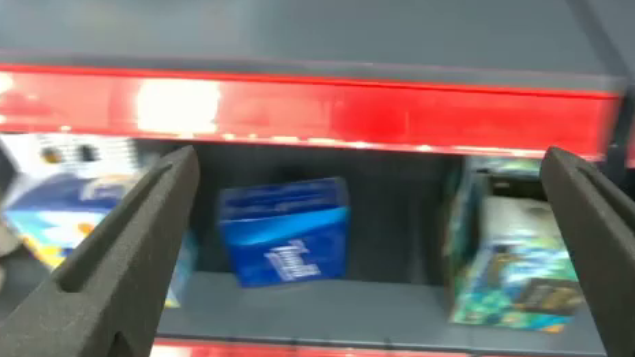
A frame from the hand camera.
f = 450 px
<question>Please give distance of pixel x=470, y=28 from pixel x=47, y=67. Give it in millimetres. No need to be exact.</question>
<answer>Around 242 mm</answer>
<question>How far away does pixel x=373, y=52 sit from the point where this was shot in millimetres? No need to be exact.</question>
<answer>Around 245 mm</answer>
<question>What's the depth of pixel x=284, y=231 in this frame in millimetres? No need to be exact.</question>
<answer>Around 490 mm</answer>
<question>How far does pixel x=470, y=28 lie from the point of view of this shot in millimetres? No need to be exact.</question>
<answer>Around 260 mm</answer>
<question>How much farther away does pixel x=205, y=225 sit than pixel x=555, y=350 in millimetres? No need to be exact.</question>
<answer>Around 110 mm</answer>
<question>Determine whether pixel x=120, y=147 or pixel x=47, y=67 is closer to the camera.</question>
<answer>Pixel x=47, y=67</answer>
